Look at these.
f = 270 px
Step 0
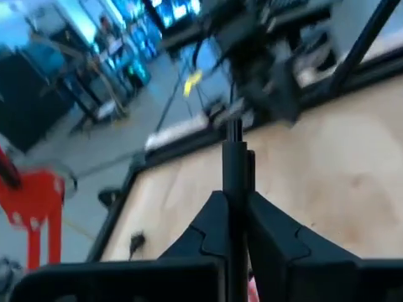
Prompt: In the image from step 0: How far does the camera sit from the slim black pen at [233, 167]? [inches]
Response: Approximately 4.0 inches.

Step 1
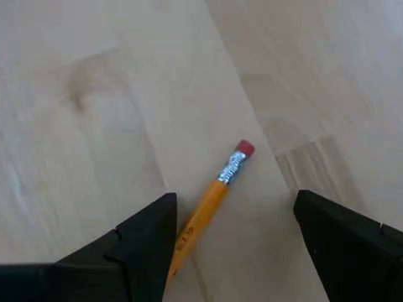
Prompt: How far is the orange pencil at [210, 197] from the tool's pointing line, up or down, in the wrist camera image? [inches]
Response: 0.8 inches up in the wrist view.

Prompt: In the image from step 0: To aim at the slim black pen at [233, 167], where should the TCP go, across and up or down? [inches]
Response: Approximately 0.1 inches left and 0.6 inches up.

